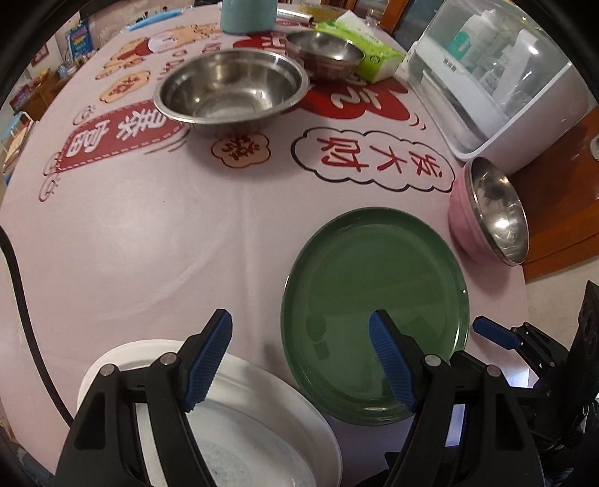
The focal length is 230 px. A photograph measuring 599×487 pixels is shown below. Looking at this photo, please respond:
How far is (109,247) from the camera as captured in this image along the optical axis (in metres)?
0.150

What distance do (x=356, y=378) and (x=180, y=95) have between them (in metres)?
0.306

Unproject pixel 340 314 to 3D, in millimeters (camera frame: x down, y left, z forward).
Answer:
(44, -30, 162)

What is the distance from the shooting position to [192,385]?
6.6 centimetres

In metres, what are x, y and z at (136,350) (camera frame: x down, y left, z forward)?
(0.065, 0.110, 0.119)

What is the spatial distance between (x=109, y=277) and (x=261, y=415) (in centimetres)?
16.1

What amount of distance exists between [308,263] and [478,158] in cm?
21.2

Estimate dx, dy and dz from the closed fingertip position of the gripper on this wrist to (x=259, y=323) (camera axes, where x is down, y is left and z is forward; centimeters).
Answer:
(1.5, 2.8, 2.9)

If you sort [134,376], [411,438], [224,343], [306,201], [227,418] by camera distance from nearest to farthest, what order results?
[411,438]
[134,376]
[224,343]
[227,418]
[306,201]

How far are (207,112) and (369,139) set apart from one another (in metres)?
0.183

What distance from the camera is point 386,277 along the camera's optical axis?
17.6cm

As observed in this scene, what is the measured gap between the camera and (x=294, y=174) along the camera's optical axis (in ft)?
0.652

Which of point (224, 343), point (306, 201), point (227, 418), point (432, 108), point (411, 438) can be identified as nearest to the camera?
point (411, 438)

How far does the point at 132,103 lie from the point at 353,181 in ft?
0.991

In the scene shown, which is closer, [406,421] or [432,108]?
[406,421]

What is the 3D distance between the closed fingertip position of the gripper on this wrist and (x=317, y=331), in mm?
35

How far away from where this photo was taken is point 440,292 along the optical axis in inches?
7.09

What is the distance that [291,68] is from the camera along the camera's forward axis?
0.186 m

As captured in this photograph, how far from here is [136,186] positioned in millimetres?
169

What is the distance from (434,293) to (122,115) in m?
0.404

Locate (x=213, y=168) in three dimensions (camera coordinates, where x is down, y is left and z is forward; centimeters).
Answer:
(-7.7, 7.6, 18.6)

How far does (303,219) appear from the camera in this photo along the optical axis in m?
0.188

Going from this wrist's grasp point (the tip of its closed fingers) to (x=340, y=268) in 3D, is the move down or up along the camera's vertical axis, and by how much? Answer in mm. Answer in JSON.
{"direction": "up", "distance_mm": 24}

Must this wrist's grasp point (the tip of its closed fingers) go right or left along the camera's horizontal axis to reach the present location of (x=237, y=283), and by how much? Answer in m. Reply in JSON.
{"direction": "left", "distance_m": 0.044}

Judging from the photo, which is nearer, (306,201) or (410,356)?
(410,356)

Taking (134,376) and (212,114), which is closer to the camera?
(134,376)

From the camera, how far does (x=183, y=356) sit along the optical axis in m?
0.077
